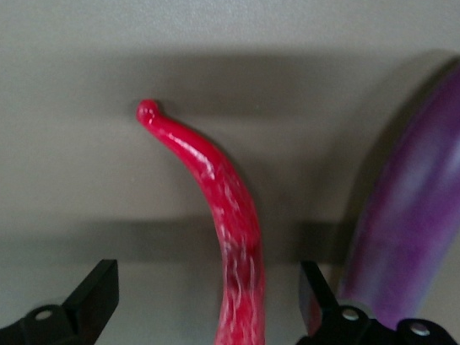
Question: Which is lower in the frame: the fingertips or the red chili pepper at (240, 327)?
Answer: The red chili pepper at (240, 327)

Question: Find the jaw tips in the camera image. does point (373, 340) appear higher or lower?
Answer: Lower

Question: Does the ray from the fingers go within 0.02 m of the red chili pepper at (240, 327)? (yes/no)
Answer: No

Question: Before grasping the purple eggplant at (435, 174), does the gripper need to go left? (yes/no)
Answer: No

